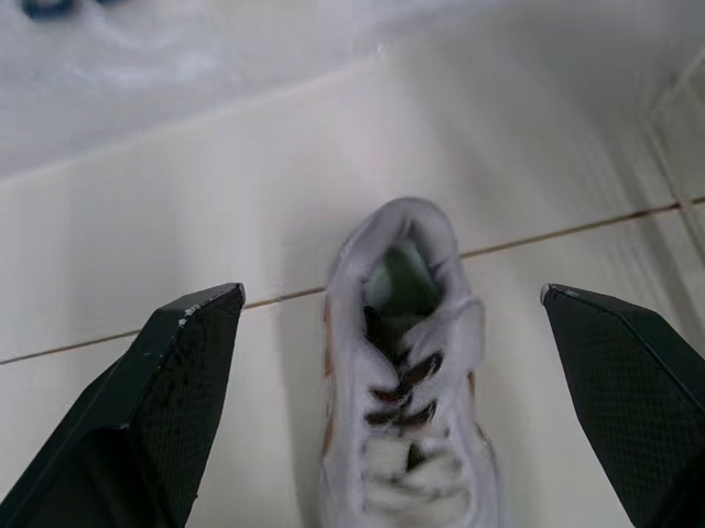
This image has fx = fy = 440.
the spot at pixel (412, 458) observed depth: 140 millimeters
deeper object, the spot at pixel (550, 141) vs the spot at pixel (517, 477): The spot at pixel (550, 141)
depth to the spot at pixel (423, 153): 223 millimeters
direct distance the spot at pixel (412, 458)–the spot at pixel (517, 477): 54 millimeters
far object the spot at pixel (347, 309) vs the spot at pixel (628, 205): The spot at pixel (628, 205)
